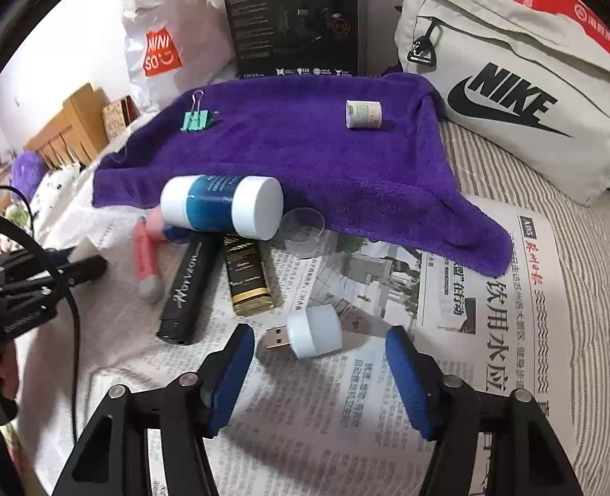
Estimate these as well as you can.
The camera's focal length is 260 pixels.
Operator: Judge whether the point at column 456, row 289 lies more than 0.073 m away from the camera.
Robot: yep
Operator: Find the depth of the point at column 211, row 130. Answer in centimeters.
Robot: Depth: 27.3 cm.
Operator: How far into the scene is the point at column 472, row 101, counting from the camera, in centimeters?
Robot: 20.1 cm.
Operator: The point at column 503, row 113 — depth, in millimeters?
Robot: Somewhere near 180 mm.
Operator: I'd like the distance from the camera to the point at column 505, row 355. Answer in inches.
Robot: Estimated at 3.9 in.
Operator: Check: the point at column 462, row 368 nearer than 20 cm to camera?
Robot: yep
